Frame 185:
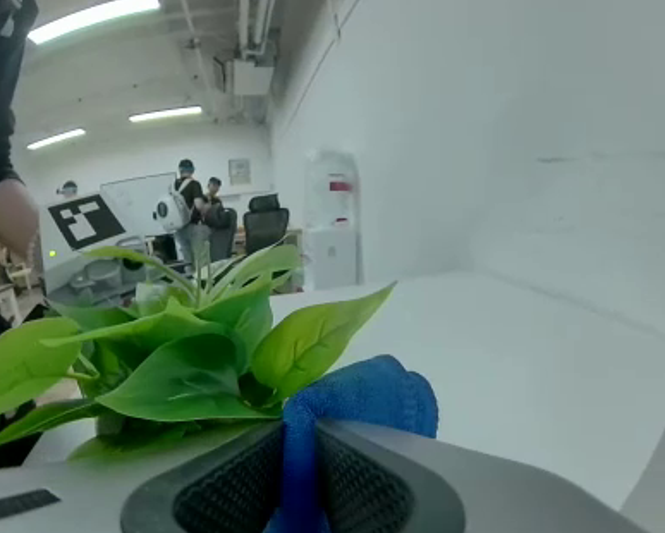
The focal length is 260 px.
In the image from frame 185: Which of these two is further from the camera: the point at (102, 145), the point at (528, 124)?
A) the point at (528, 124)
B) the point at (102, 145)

B

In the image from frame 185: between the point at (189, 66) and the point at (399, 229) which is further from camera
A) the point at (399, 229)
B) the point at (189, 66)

B

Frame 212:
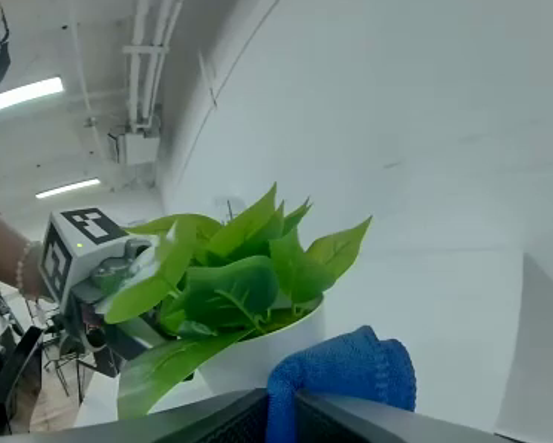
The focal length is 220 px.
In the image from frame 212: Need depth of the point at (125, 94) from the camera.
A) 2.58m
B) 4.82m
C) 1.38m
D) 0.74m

A

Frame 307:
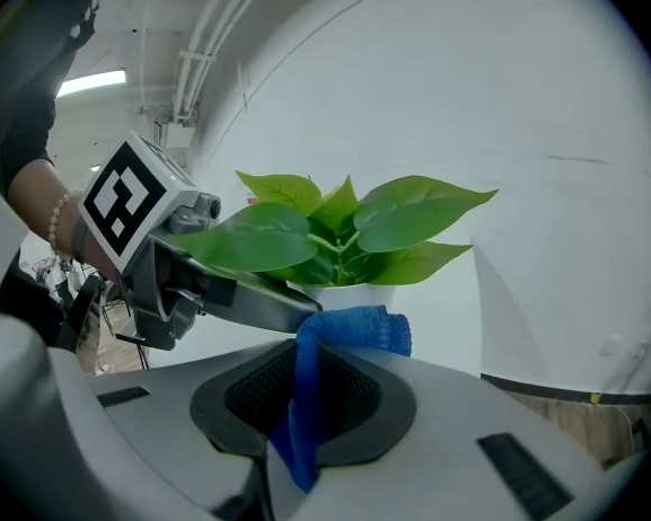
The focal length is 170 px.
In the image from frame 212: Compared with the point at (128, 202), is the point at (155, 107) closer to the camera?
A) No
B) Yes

B

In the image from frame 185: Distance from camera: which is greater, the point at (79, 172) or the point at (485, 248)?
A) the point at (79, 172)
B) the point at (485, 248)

A

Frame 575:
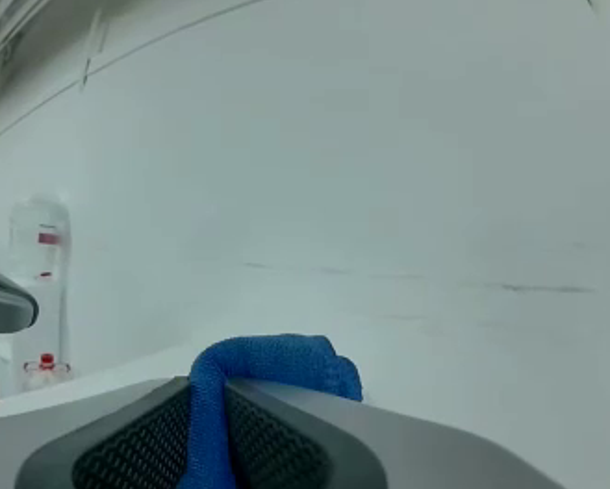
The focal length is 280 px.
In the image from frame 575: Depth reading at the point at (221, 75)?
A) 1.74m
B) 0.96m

B

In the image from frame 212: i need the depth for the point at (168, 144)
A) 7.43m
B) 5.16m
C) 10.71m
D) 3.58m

D

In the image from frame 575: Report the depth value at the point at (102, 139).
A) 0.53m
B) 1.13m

B

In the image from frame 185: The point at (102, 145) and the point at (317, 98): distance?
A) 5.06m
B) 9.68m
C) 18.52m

A

